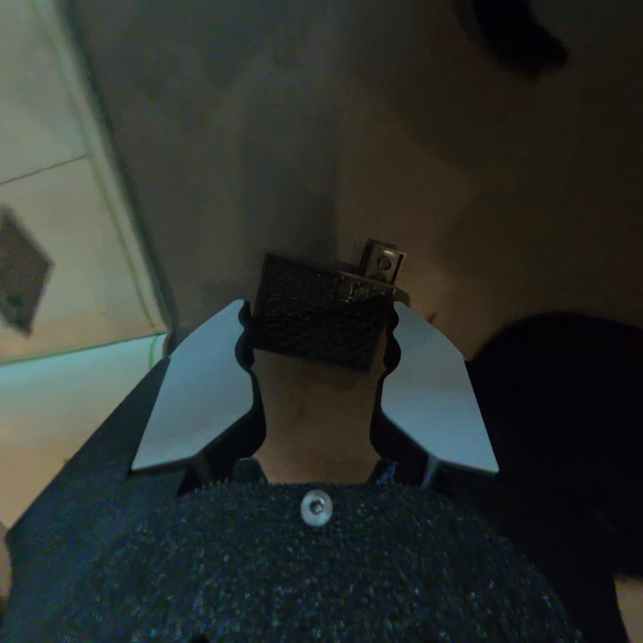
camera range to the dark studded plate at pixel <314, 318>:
13.1 centimetres.
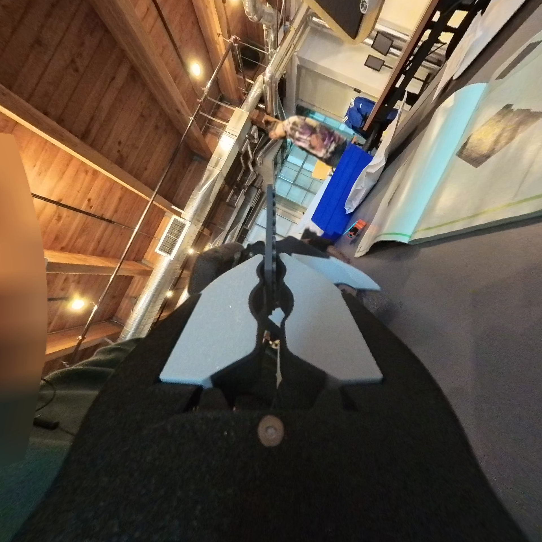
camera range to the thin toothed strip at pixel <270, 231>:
11.6 centimetres.
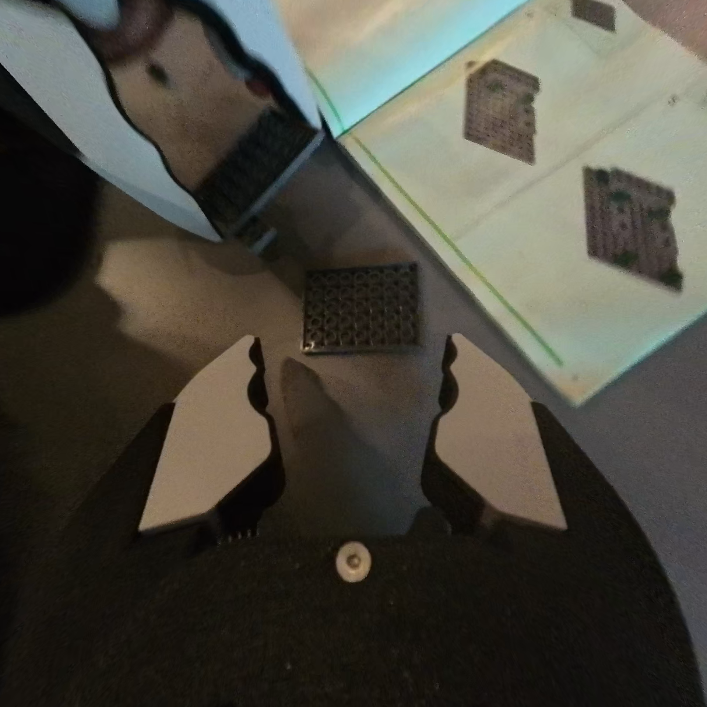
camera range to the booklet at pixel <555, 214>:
15.6 centimetres.
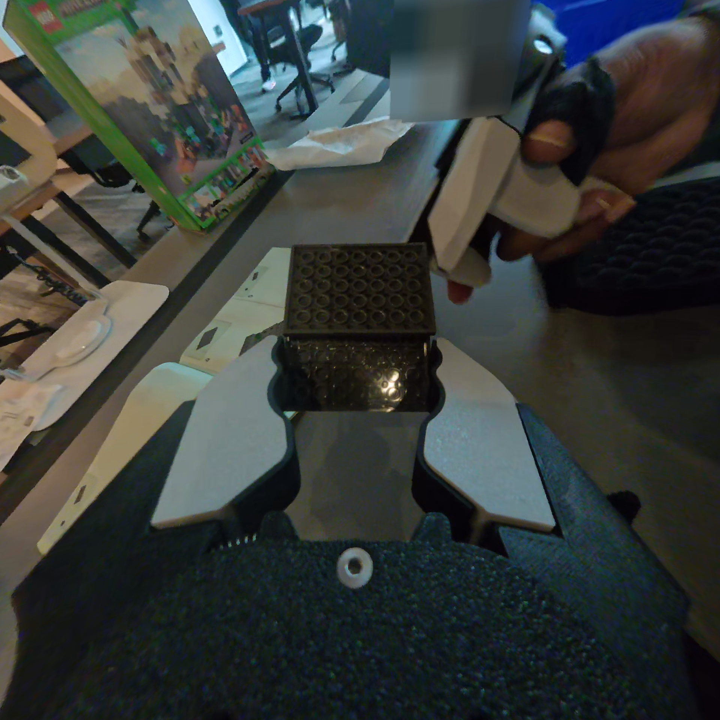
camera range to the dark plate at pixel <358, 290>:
13.0 centimetres.
